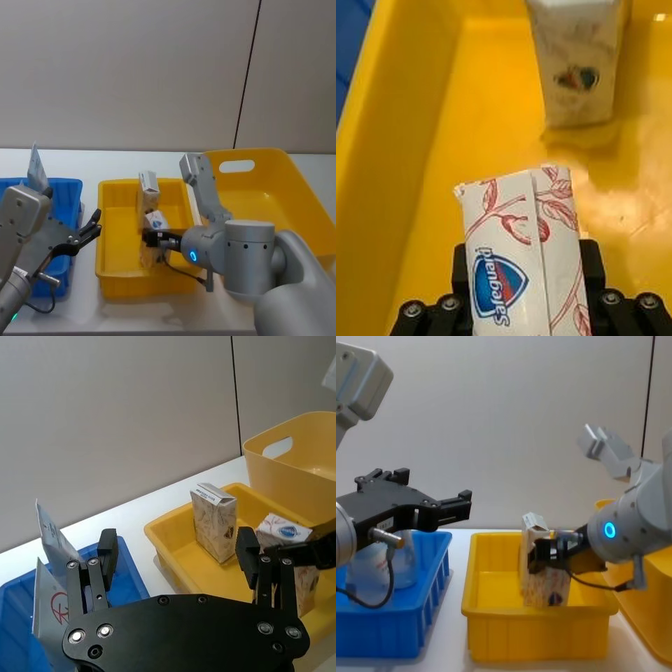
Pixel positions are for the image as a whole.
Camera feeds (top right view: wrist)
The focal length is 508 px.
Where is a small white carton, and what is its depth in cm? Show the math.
Position in the image: (518, 250)
Edges: (467, 275), (580, 264)
Span in the image = √((580 − 467)² + (275 − 264)²) = 114 px
Physical span ≈ 3.5 cm
Depth = focal length × physical span / span in the image = 508 × 3.5 / 114 = 15.6 cm
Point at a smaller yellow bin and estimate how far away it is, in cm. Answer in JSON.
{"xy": [384, 148], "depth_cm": 24.4}
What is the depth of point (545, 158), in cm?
26.6
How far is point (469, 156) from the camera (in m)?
0.279
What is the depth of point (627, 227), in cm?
24.4
